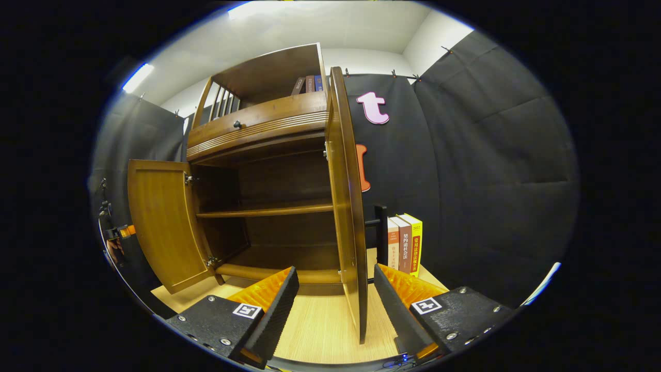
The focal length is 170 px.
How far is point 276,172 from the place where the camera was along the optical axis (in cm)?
86.6

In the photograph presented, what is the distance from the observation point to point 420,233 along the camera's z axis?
19.36 inches

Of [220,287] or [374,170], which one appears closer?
[220,287]

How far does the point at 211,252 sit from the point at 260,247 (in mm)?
343

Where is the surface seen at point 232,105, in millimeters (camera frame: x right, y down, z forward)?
(-643, -618, 790)

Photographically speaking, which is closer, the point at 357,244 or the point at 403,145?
the point at 357,244

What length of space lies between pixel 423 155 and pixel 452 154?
0.210 m

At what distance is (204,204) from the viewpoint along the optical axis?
0.579 m

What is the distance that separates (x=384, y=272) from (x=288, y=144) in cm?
51.1

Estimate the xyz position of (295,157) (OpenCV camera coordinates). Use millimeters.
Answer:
(-194, -197, 855)

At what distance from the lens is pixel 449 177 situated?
85.9 centimetres

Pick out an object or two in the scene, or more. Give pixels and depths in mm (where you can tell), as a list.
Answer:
- tabletop [315, 325]
- shoe cabinet [258, 134]: 456 mm

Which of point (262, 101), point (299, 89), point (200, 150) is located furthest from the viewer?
point (262, 101)

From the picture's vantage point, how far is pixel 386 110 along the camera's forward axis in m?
0.989

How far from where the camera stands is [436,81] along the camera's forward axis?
0.758m

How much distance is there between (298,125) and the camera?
449 mm

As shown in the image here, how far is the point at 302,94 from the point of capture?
459mm

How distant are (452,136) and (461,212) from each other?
0.536 metres
